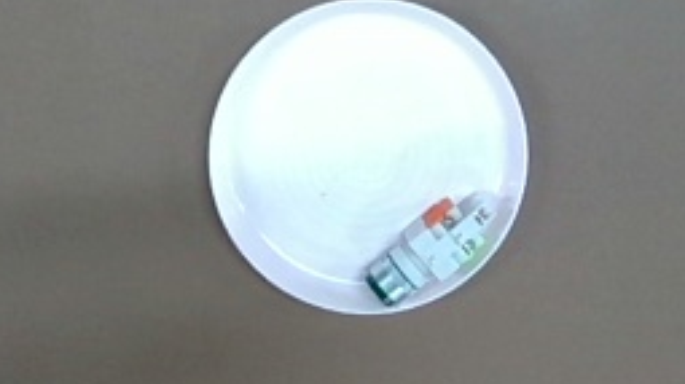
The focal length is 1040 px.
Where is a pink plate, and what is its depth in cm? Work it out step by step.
Location: (369, 157)
Edge pixels: (255, 269), (481, 43)
Size in pixels = √((481 - 255)² + (269 - 43)²) = 320 px
Physical size ≈ 18.5 cm
Depth = focal length × physical size / size in pixels = 1040 × 18.5 / 320 = 60.1 cm
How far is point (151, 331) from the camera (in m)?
0.633
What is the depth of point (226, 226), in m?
0.603
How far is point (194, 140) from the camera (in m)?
0.616
